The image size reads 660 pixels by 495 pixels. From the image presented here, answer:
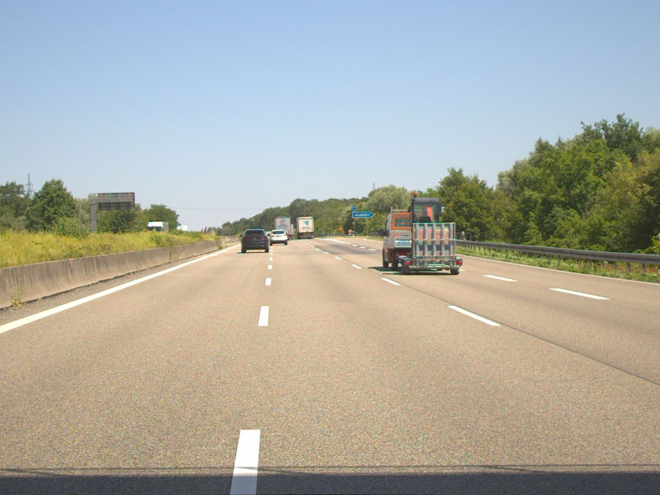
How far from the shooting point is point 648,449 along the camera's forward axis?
33.1ft

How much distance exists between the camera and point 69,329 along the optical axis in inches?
857

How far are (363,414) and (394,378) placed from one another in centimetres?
288

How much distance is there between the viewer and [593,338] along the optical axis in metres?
20.3

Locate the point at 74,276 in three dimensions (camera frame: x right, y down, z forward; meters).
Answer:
(-6.32, 0.72, 34.83)

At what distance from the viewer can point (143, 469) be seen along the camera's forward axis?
910cm

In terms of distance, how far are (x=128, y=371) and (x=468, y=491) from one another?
7.64 meters

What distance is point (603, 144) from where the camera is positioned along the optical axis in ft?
255

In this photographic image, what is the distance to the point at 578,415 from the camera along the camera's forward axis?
1185 centimetres

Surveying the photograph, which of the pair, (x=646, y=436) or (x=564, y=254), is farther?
(x=564, y=254)

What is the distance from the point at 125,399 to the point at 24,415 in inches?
49.8

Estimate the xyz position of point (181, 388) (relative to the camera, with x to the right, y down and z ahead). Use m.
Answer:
(-1.45, 1.37, 13.83)

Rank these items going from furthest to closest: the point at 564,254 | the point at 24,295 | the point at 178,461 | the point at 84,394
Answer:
the point at 564,254
the point at 24,295
the point at 84,394
the point at 178,461

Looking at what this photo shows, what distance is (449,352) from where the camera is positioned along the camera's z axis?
1811cm

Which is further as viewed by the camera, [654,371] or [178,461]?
[654,371]

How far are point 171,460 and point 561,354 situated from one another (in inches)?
363

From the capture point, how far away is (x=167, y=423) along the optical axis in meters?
11.3

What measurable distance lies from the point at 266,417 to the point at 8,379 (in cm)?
396

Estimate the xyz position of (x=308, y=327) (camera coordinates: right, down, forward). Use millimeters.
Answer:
(-335, 1261, 22421)

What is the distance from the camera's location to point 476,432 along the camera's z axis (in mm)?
10700

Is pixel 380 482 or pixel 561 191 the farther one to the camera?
pixel 561 191

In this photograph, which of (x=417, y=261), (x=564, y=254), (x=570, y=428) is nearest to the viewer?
(x=570, y=428)

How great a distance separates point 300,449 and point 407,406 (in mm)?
2471
